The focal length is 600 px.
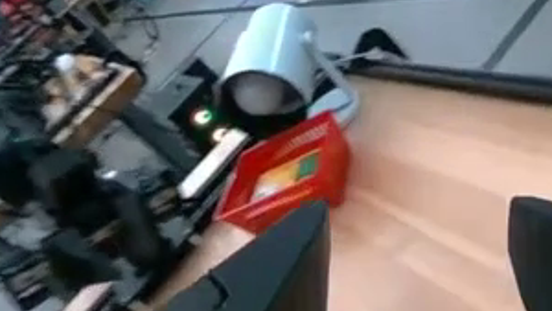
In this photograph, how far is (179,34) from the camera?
5.085 metres

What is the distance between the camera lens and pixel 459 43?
2429mm

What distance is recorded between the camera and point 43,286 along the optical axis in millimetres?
605

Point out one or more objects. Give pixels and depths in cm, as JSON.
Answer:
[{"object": "white roll", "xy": [267, 70], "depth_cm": 66.7}]

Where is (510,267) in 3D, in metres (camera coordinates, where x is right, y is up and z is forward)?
(0.175, -0.084, 0.428)

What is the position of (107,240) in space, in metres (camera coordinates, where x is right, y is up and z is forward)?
(-0.157, -0.080, 0.609)

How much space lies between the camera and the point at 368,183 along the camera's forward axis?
0.633 m

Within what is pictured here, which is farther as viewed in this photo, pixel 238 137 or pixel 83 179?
pixel 238 137

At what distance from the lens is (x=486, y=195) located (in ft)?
1.623

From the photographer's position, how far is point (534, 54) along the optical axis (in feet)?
6.670

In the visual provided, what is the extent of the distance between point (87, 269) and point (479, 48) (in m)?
2.019

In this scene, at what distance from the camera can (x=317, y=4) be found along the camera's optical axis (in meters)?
4.044

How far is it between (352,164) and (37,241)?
1.064 feet

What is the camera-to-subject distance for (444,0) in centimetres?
280.2

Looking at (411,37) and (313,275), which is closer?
(313,275)

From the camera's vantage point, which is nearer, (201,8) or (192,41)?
(192,41)

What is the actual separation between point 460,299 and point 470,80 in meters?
0.258

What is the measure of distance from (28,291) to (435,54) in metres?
2.185
